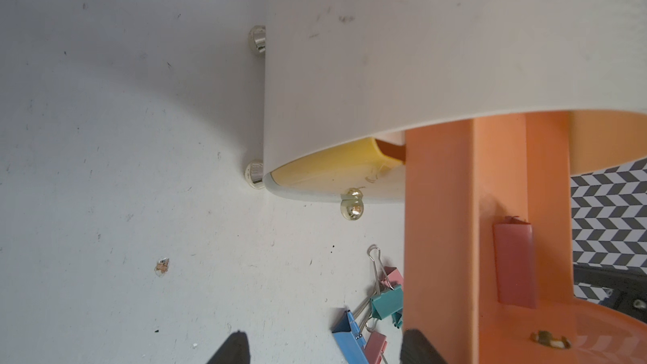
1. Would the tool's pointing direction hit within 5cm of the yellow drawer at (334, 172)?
yes
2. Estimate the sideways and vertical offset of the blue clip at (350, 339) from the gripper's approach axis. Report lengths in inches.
1.7in to the right and 7.6in down
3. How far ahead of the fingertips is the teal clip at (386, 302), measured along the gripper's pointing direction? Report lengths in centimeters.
about 18.5cm
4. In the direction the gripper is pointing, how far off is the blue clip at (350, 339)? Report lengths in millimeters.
about 133mm
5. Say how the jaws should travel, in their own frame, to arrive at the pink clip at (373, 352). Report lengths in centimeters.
7.8cm to the right, 24.3cm down and 15.2cm forward
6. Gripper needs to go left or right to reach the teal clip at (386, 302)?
right
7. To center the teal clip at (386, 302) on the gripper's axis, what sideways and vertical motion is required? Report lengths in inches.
3.8in to the right and 7.8in down
